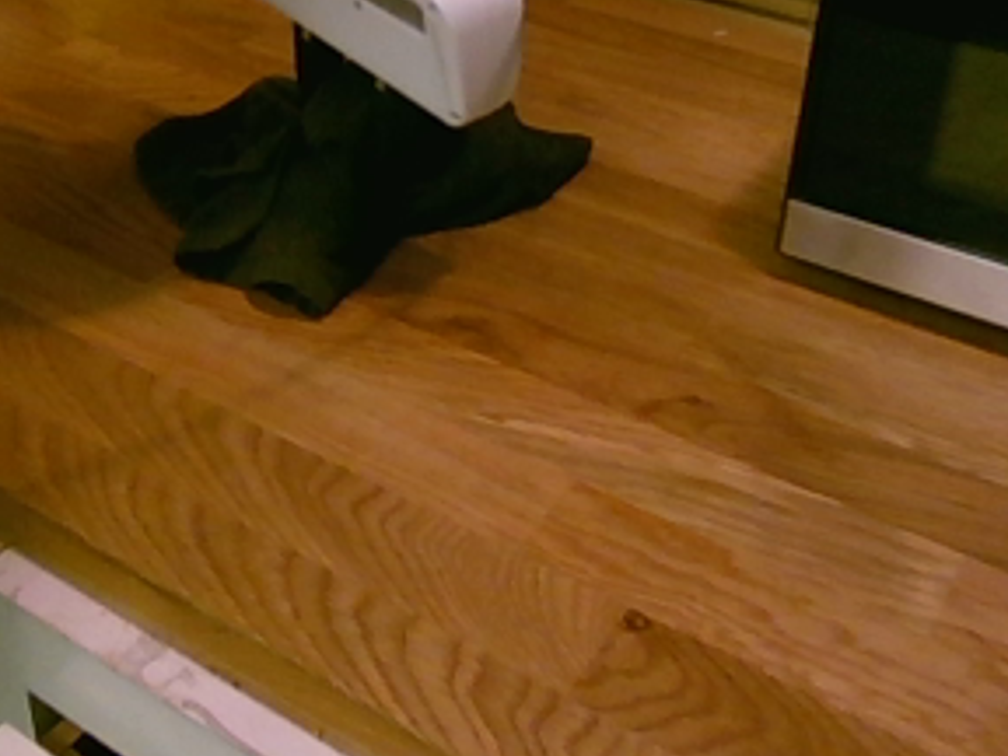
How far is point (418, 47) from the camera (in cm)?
62.8
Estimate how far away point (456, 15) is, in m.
0.591
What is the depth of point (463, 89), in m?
0.609
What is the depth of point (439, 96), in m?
0.629
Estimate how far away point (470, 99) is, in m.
0.613
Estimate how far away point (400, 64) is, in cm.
64.4
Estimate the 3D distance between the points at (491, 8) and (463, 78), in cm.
3.3
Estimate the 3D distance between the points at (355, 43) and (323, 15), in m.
0.026
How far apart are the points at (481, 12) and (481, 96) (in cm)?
3.9
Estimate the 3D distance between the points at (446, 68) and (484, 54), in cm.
1.9
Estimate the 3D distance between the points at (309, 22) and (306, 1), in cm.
1.1
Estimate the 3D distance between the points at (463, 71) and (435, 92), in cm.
2.9
